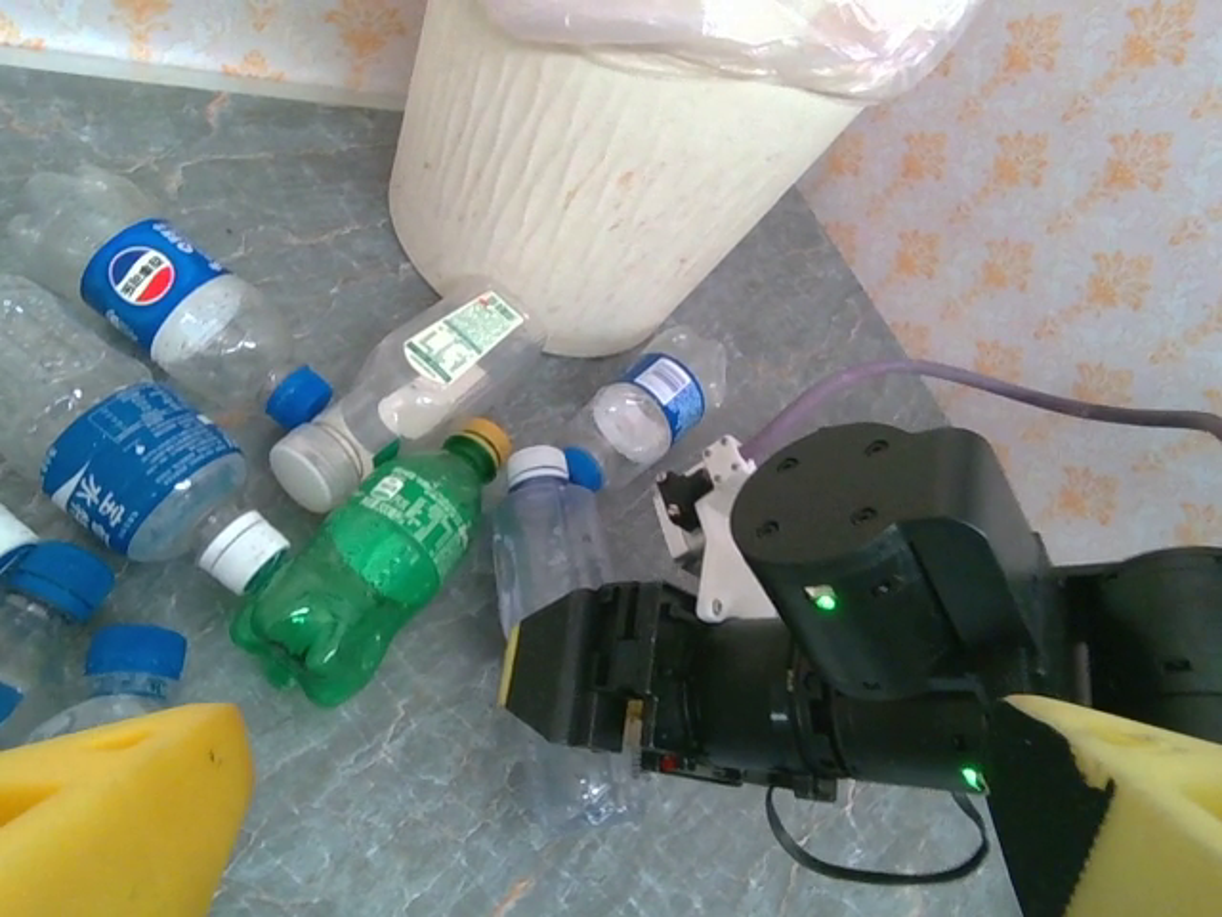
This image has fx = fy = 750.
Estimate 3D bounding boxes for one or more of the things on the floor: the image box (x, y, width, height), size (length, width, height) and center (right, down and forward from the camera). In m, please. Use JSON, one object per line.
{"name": "green plastic bottle", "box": [231, 420, 281, 287], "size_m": [0.157, 0.057, 0.061], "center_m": [-0.101, 0.041, 0.354]}

